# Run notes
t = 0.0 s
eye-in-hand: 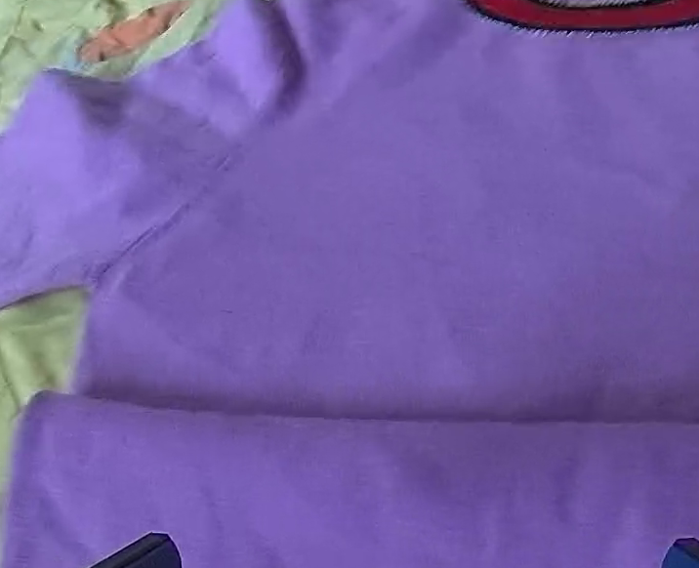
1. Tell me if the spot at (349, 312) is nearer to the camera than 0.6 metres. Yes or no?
Yes
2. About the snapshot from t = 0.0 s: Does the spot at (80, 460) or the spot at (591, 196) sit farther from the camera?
spot at (591, 196)
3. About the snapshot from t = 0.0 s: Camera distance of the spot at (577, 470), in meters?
0.195
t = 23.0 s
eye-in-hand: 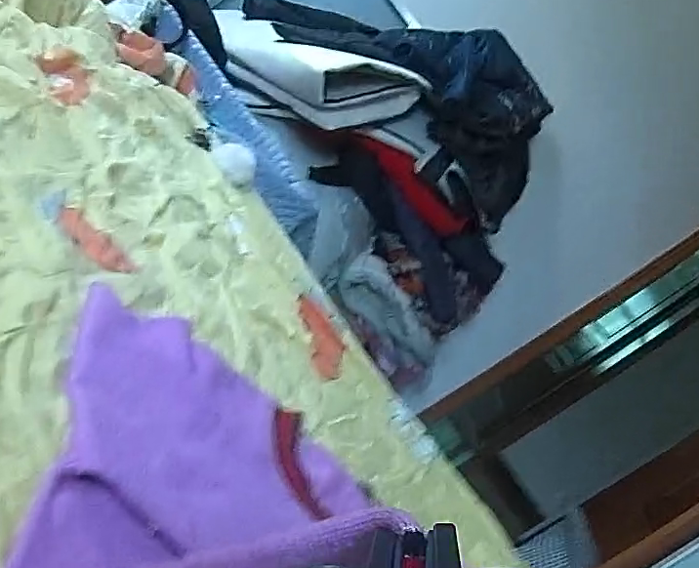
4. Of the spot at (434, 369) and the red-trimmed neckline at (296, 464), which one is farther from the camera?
spot at (434, 369)
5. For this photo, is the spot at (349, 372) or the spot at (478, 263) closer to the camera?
spot at (349, 372)
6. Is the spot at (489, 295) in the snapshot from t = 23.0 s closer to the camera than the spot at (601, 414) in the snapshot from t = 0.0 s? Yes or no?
No
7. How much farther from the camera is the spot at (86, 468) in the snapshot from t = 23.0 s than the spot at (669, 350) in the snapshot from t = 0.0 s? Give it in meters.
0.104
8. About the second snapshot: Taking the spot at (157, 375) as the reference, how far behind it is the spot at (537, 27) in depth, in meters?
2.078
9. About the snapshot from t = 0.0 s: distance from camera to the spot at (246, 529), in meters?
0.218
